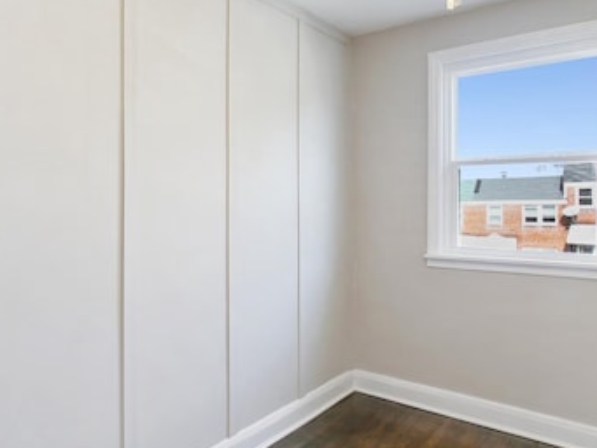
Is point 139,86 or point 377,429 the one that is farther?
point 377,429

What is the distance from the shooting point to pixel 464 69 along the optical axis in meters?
3.14

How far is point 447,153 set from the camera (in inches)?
125

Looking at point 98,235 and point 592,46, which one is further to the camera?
point 592,46

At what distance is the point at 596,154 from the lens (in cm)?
278

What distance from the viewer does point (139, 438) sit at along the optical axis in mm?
1901

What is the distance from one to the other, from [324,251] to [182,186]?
1328mm

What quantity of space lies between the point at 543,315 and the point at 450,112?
131cm

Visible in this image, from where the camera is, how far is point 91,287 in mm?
1713

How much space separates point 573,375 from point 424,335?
0.79 metres

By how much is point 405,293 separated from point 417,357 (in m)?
0.42

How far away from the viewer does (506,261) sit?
2.98m

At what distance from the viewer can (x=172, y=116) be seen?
205cm

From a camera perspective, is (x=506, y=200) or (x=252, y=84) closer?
(x=252, y=84)

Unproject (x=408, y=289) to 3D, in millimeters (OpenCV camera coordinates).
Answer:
(697, 434, 3289)

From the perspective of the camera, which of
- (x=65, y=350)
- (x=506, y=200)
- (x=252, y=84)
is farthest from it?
(x=506, y=200)

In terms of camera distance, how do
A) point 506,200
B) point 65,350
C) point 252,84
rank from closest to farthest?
1. point 65,350
2. point 252,84
3. point 506,200

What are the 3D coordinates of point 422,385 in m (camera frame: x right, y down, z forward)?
(0.77, 1.05, 3.24)

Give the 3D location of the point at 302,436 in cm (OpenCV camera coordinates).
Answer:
(0, 122, 276)

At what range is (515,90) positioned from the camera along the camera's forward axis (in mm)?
3029

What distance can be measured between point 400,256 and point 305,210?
0.76 meters

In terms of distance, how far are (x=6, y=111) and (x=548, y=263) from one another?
2.77 metres

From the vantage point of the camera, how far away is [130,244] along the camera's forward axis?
186cm
